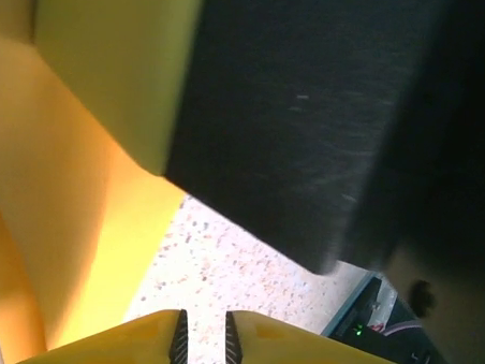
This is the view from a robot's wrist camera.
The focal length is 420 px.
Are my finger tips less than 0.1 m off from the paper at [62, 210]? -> Yes.
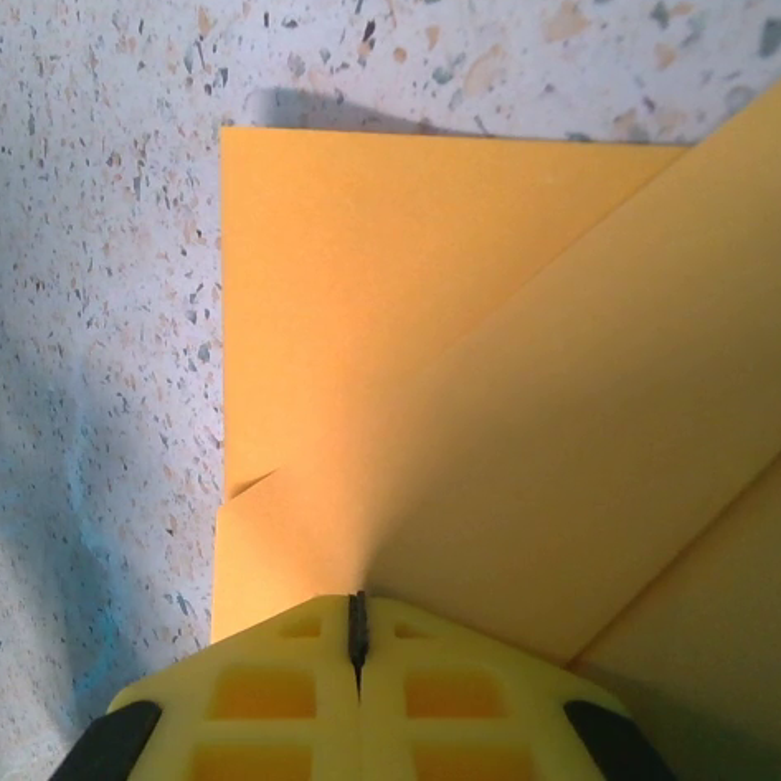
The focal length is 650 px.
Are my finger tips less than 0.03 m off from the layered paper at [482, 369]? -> No.
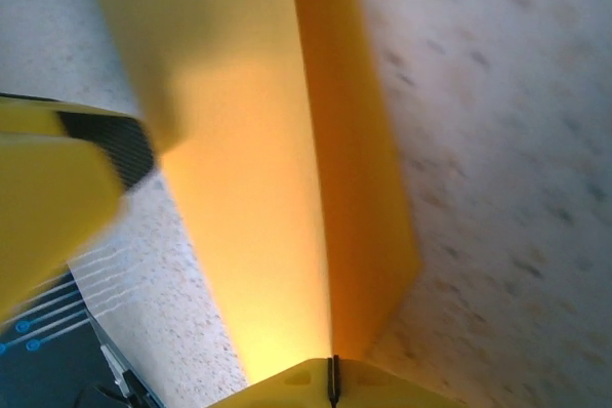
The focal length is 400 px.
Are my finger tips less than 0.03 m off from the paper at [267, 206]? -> No.
